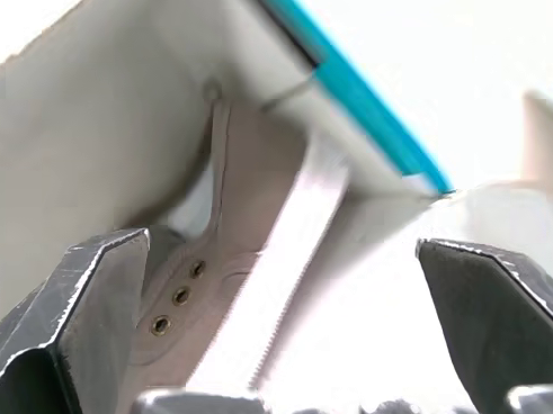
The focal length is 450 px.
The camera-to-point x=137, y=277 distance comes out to 92 mm.
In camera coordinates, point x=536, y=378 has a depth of 68 mm.
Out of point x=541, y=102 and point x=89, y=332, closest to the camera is point x=89, y=332.
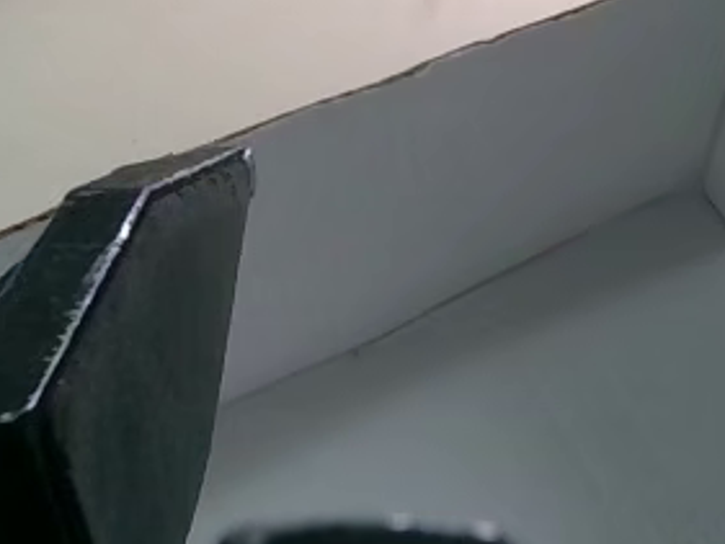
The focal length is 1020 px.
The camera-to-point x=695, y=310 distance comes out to 267 mm.
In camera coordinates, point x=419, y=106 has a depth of 204 mm.
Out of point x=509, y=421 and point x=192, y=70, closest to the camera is point x=509, y=421.
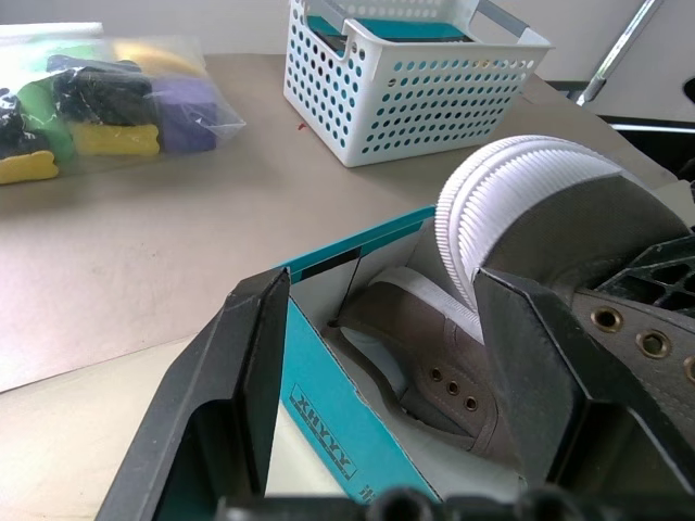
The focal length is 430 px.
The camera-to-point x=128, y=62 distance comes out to 365 mm.
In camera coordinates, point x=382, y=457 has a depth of 183 mm.
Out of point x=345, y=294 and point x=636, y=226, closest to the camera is point x=636, y=226.
